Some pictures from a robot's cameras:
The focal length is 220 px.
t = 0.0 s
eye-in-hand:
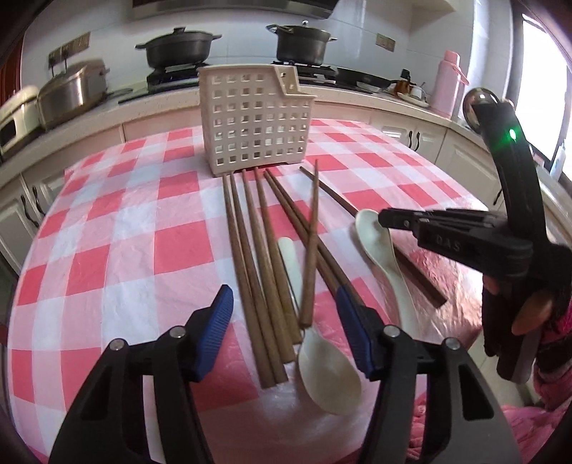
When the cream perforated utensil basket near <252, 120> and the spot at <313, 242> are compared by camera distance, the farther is the cream perforated utensil basket near <252, 120>.
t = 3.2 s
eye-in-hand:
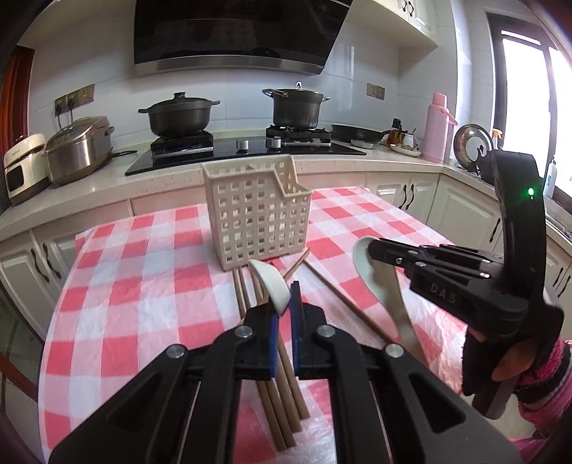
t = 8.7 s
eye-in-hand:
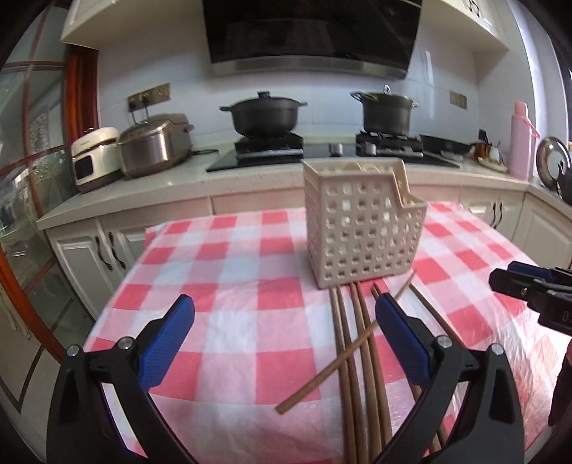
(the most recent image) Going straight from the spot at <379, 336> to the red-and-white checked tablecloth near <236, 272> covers 8.5 in.
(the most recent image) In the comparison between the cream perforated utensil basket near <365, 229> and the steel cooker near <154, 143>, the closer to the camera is the cream perforated utensil basket.
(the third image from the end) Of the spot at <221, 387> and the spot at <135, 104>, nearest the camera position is the spot at <221, 387>.
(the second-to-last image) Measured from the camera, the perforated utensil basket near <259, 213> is 11.7 in away.
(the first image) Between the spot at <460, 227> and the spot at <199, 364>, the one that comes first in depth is the spot at <199, 364>.
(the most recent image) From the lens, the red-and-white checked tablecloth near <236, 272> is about 12.5 in away.
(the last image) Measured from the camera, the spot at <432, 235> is 14.6 in away.
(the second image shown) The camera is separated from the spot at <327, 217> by 19.4 in.
